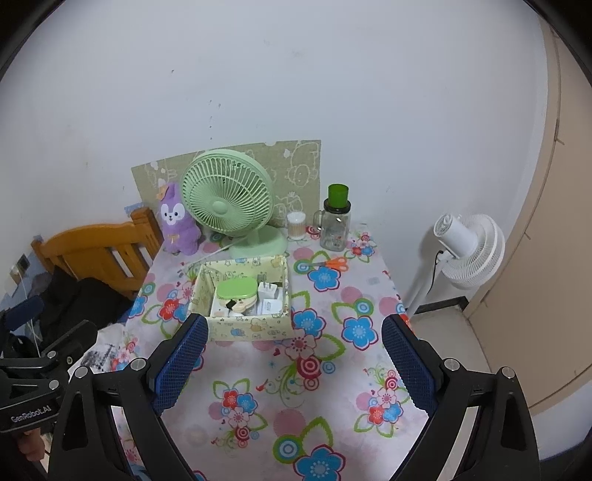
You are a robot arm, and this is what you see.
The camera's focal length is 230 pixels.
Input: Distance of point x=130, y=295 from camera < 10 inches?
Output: No.
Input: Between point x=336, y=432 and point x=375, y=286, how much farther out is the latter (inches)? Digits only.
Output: 9.6
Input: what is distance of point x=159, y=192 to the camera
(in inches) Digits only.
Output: 23.8
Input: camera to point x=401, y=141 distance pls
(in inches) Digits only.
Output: 22.5
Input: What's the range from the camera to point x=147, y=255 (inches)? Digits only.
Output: 30.8
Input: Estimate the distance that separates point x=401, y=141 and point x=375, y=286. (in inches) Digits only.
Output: 17.2
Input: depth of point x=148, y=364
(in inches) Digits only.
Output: 2.7
